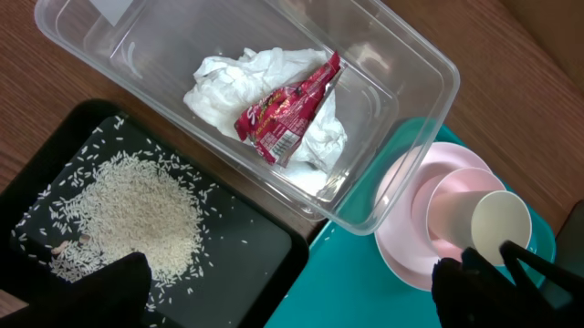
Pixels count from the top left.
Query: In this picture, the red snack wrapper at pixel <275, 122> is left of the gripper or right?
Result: left
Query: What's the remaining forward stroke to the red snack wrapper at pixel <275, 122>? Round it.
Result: 0.22 m
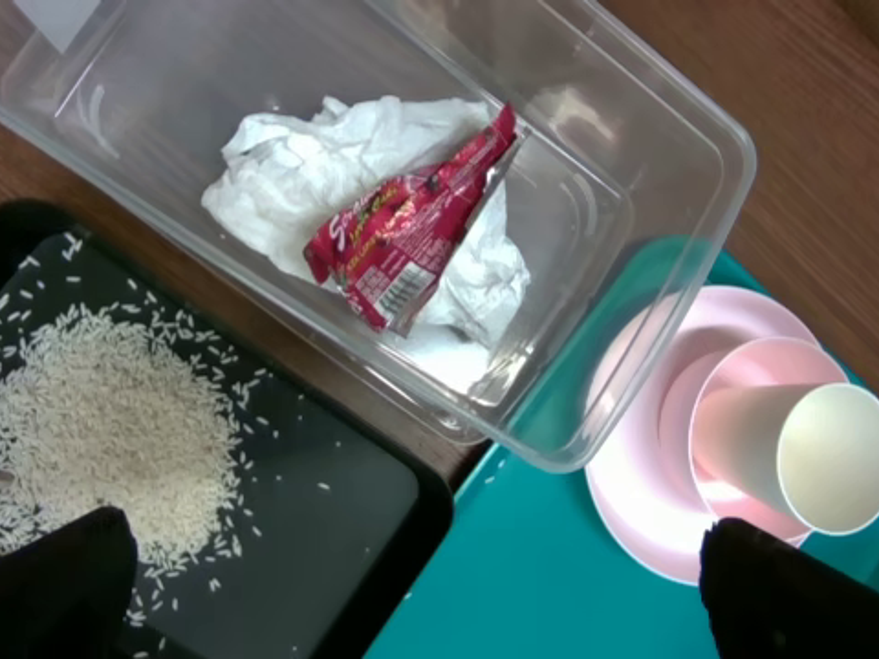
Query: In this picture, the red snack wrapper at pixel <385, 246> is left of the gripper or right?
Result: left
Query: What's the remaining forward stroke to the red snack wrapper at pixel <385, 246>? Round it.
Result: 0.22 m
